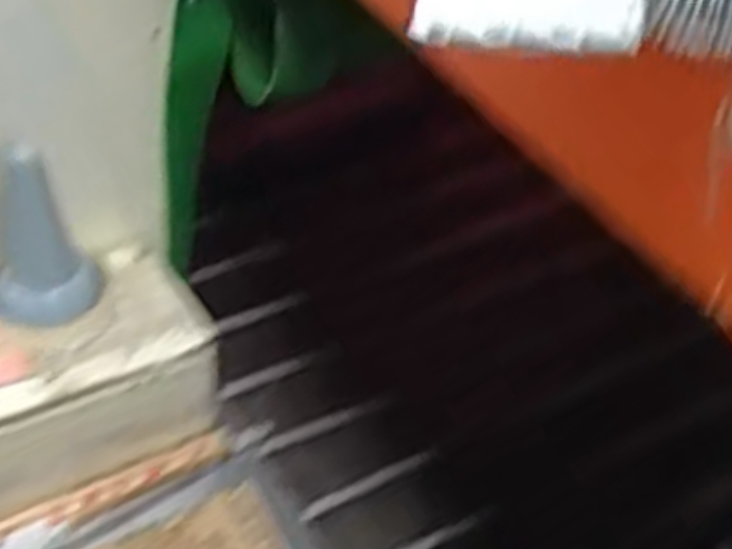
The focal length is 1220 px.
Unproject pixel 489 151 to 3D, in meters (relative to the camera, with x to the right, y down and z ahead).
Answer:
(0.118, -0.118, 1.168)

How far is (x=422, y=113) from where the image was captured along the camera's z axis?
45.87 inches

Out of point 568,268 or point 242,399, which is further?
point 568,268

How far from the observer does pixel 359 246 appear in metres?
1.11

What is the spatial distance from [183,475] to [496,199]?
45.5 centimetres

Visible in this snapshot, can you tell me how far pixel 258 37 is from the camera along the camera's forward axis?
0.81 metres

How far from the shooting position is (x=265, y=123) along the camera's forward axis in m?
1.15

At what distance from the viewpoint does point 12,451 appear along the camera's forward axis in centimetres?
76.2

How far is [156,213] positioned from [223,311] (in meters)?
0.17

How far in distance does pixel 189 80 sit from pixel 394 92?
0.38 m

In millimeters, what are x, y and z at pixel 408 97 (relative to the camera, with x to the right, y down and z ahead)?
(40, -169, 1162)

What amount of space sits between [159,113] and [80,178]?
7.1 cm

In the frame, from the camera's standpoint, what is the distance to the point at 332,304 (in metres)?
1.07

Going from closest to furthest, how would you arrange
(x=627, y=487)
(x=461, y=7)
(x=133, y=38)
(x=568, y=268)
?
1. (x=461, y=7)
2. (x=133, y=38)
3. (x=627, y=487)
4. (x=568, y=268)

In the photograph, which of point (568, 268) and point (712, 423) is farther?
point (568, 268)

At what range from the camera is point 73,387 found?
77.1 cm

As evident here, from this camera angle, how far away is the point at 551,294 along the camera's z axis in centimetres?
108.0

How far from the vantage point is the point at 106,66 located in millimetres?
777

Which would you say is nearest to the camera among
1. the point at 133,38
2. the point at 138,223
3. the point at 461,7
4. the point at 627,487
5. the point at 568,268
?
the point at 461,7

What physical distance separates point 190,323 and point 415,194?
40.4cm

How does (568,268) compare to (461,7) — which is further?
(568,268)

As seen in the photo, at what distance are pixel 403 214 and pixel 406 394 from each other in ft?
0.73

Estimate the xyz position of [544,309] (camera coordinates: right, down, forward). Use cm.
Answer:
(15.7, 3.1, 107.3)
